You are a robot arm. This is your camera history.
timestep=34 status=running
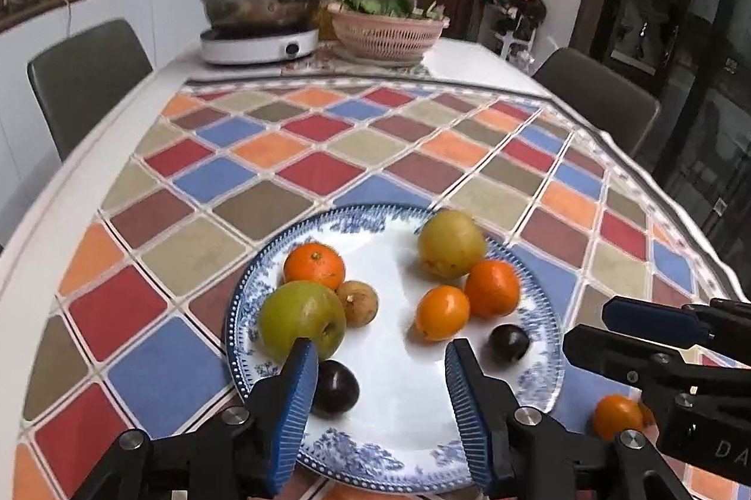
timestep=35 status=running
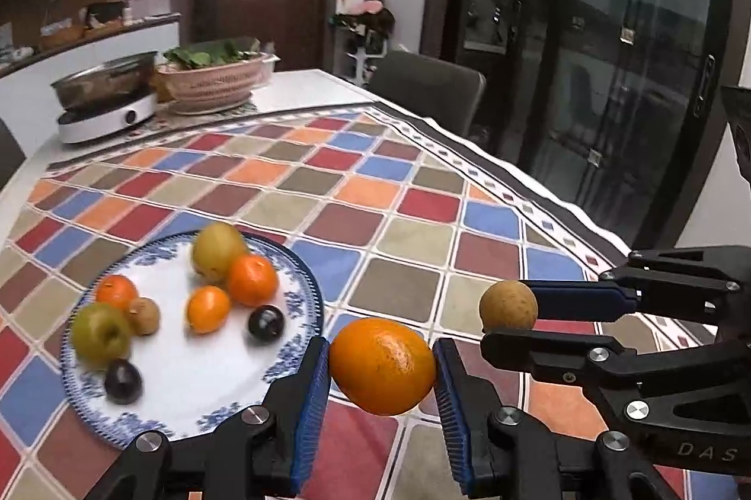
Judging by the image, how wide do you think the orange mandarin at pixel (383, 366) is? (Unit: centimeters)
About 3.4 centimeters.
